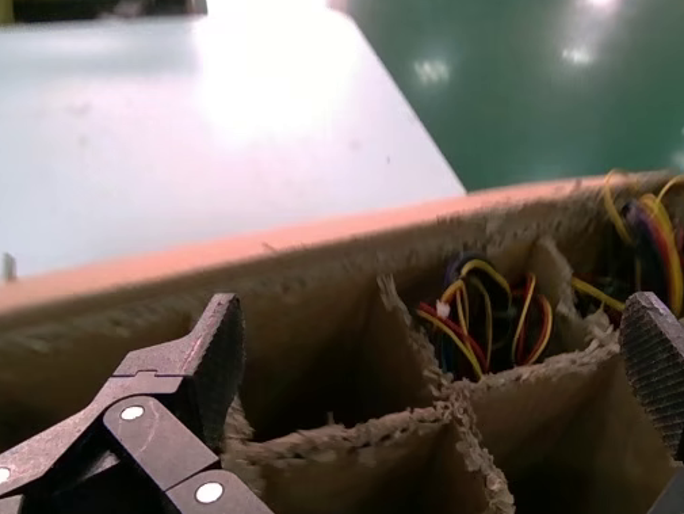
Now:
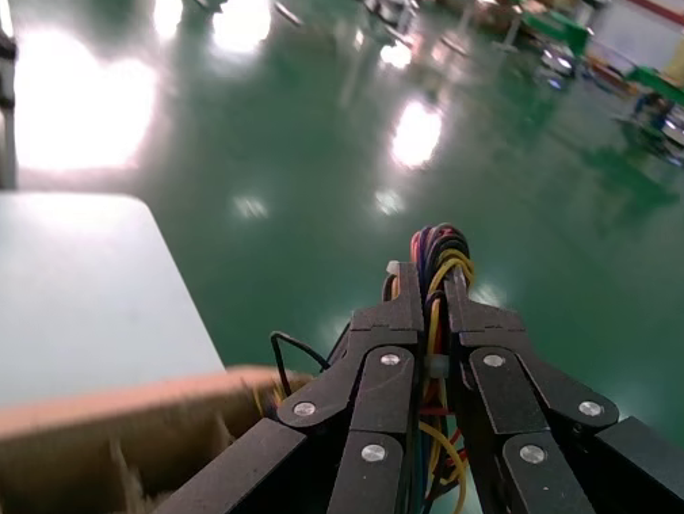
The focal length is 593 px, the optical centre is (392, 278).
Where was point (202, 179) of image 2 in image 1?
[391, 27]
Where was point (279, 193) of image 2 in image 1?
[476, 31]
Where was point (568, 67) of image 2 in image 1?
out of view
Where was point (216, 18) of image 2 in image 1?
out of view
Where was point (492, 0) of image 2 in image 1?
out of view
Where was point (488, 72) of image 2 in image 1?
out of view
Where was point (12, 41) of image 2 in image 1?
out of view
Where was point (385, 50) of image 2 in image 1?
out of view
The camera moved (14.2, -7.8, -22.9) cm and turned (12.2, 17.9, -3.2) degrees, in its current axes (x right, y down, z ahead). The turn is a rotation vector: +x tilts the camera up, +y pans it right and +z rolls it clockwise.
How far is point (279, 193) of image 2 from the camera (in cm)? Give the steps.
In image 1: (476, 31)
Lens distortion: small
Corrected for the turn = (476, 31) rotated by (-12.2, -17.9, 3.2) degrees = (299, 169)
Parallax in y = 169 - 193 = -24 px
Pixels from centre = 169 - 278 = -109 px
Depth = (focal length · move down - pixels from centre · move ahead) / parallax = (593 · (-7.8) - (-109) · (-22.9)) / (-24) = (-4625.4 - 2496.1) / (-24) = -7121.5 / (-24) = 296.7 cm
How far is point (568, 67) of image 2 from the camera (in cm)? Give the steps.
In image 1: out of view, so can't triangulate
Estimated depth ≈ 759.7 cm
